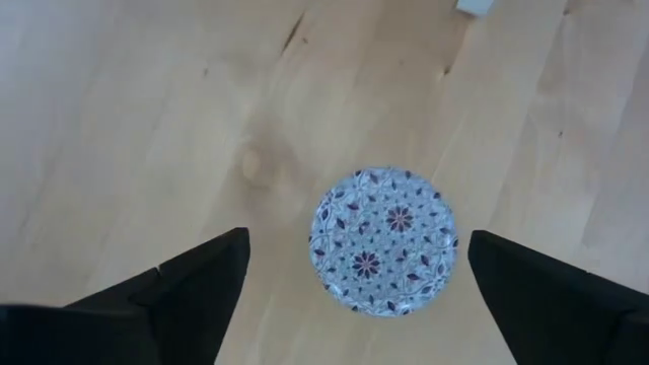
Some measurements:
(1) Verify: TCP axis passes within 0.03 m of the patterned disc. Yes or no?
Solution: yes
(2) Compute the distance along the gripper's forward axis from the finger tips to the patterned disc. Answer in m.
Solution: 0.024 m
